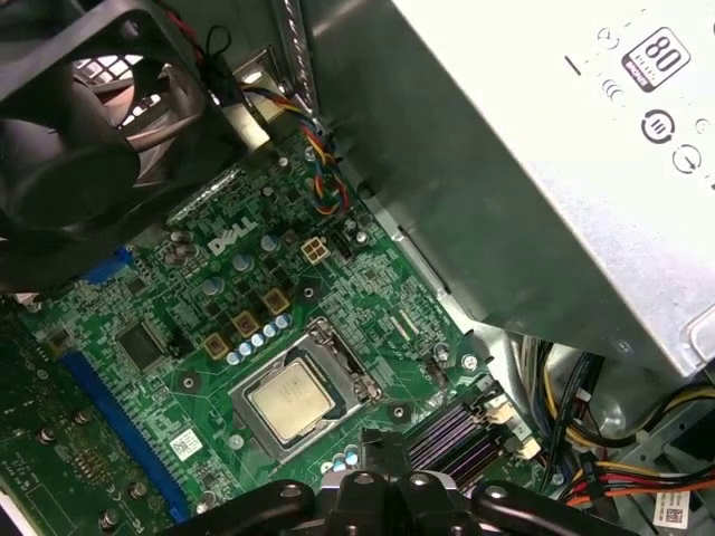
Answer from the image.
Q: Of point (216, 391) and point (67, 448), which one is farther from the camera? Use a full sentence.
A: Checking point (67, 448) against point (216, 391), the farther from the camera turns out to be point (216, 391).
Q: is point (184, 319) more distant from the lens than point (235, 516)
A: yes
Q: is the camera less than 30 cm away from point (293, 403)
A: yes
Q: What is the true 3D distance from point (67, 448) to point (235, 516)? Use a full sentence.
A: Going straight from point (67, 448) to point (235, 516) covers 12.7 cm.
